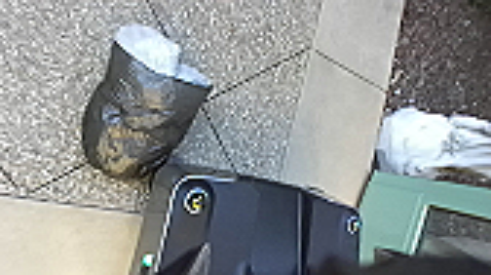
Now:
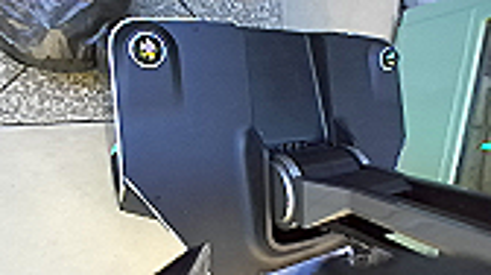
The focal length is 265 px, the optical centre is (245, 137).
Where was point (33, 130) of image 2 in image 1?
[76, 209]
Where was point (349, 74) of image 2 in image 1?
[324, 233]
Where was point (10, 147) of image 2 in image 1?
[51, 220]
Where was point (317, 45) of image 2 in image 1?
[306, 204]
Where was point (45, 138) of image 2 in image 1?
[80, 217]
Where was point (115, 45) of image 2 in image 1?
[176, 193]
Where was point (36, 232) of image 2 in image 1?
out of view
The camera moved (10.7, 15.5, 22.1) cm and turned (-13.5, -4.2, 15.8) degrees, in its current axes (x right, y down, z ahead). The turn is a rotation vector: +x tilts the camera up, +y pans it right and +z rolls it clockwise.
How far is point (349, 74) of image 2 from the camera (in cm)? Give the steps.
Same point in image 1: (324, 233)
Lens distortion: small
Without the rotation = (324, 233) rotated by (13.5, 4.2, -15.8) degrees = (356, 142)
Parallax in y = 142 − 74 = 68 px
Pixels from centre = 142 − 137 = 5 px
Depth = (focal length × move down − pixels from centre × move ahead) ÷ parallax = (265 × 15.5 − 5 × 22.1) ÷ 68 = (4107.5 − 110.5) ÷ 68 = 3997 ÷ 68 = 58.8 cm
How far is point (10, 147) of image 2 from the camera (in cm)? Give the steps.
Same point in image 1: (51, 220)
Lens distortion: small
Without the rotation = (51, 220) rotated by (13.5, 4.2, -15.8) degrees = (108, 195)
Parallax in x = 108 − 10 = 98 px
Pixels from centre = 108 − 245 = -137 px
Depth = (focal length × move right − pixels from centre × move ahead) ÷ parallax = (265 × 10.7 − (-137) × 22.1) ÷ 98 = (2835.5 − (-3027.7)) ÷ 98 = 5863.2 ÷ 98 = 59.8 cm
